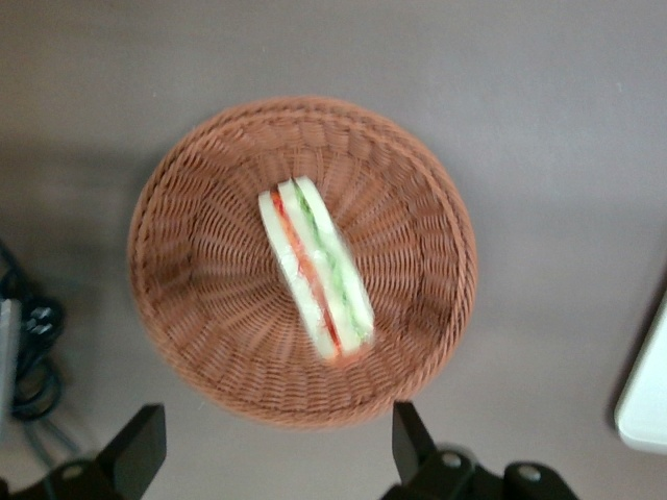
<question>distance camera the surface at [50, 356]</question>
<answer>The camera is 16.4 inches from the surface at [50, 356].</answer>
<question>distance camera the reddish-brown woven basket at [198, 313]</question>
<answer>The camera is 15.2 inches from the reddish-brown woven basket at [198, 313].</answer>
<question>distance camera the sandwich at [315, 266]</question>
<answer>The camera is 11.3 inches from the sandwich at [315, 266].</answer>
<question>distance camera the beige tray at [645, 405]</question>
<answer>The camera is 16.5 inches from the beige tray at [645, 405].</answer>
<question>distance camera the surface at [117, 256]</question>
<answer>The camera is 15.2 inches from the surface at [117, 256].</answer>
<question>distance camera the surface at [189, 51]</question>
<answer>The camera is 13.2 inches from the surface at [189, 51].</answer>
